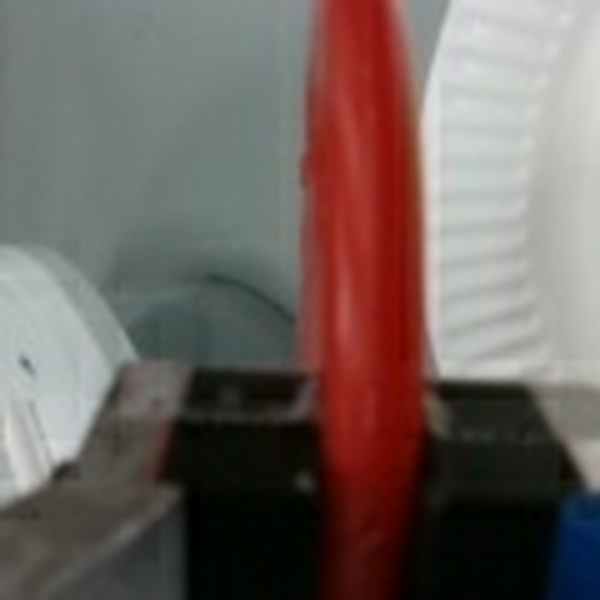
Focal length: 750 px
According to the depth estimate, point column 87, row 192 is 0.39 meters from the camera.
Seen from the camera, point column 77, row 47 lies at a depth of 0.40 meters.
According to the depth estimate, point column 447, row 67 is 0.20 meters from the camera.
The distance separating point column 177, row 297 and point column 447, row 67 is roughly 0.16 meters.
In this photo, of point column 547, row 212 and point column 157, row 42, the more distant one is point column 157, row 42.
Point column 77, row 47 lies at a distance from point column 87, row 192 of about 0.08 meters.
